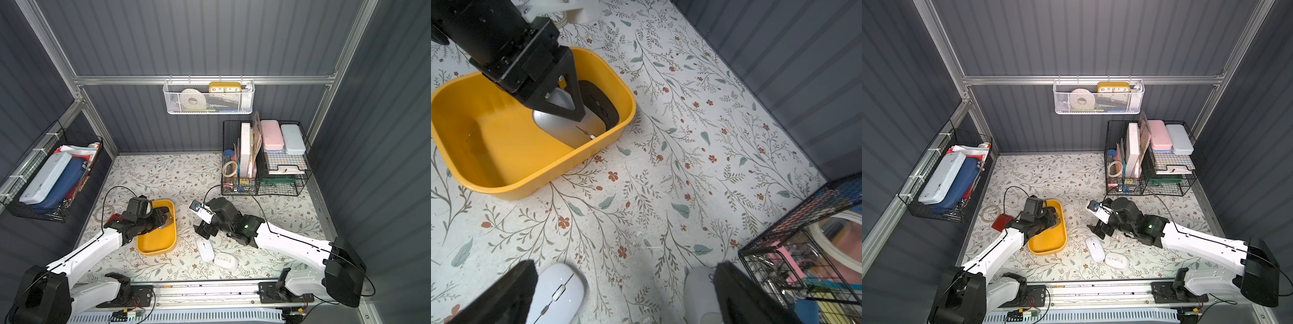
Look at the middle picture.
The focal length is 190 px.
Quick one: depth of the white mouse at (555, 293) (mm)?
197
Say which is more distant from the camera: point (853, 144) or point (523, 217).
point (853, 144)
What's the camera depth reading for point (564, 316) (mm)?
192
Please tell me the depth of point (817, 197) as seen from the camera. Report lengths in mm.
414
